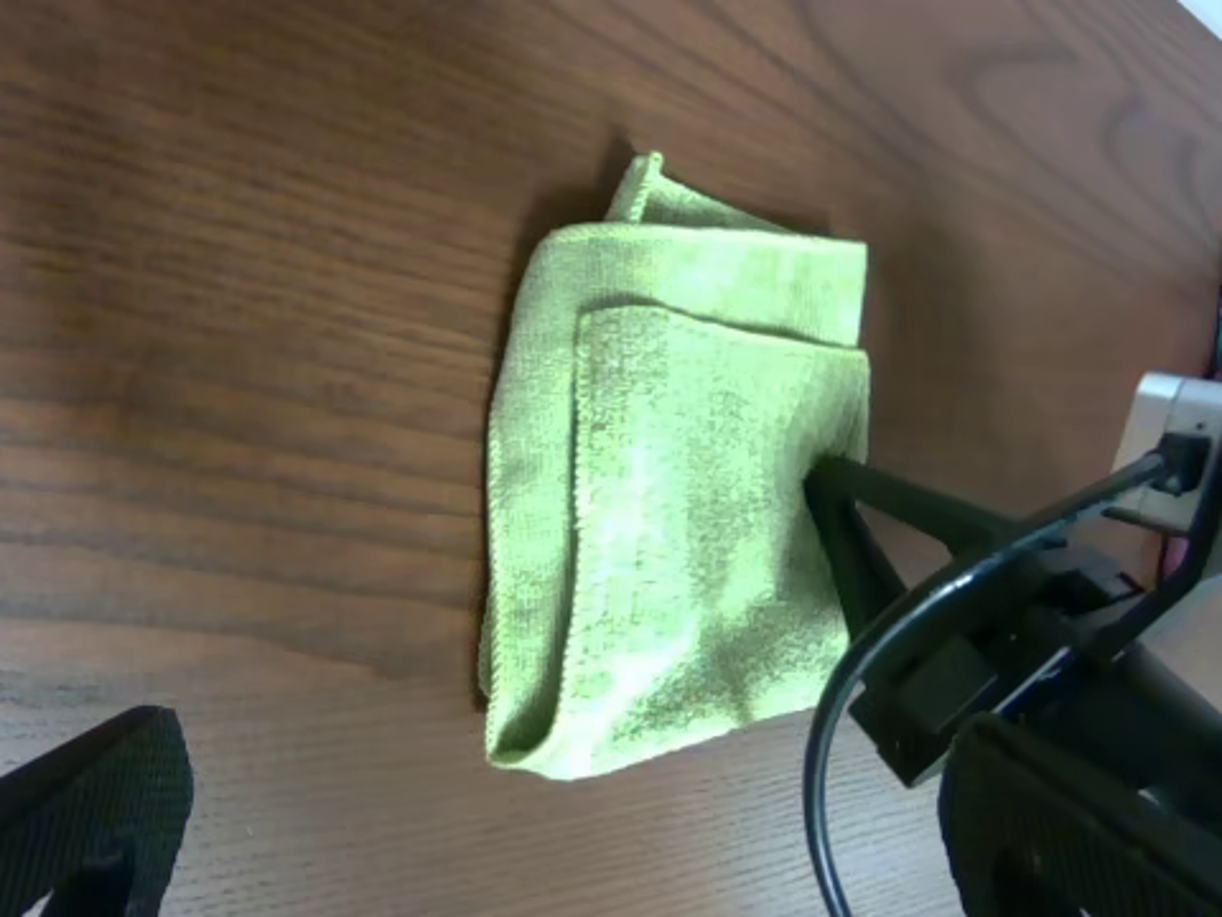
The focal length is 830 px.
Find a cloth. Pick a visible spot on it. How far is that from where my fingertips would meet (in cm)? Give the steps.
Where the fingertips would meet: at (549, 752), depth: about 9.5 cm
Cloth: at (683, 373), depth: about 26.2 cm
Ahead = object depth - fingertip depth = 26.2 - 9.5 = 16.7 cm
Right of the fingertips: about 4.1 cm
Down from the fingertips: about -6.1 cm
Straight-line distance = sqrt(ahead^2 + right^2 + down^2) = sqrt(16.7^2 + 4.1^2 + (-6.1)^2) = 18.2 cm
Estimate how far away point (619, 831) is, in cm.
28.4
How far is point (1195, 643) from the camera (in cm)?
55.2
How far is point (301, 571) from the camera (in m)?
0.216
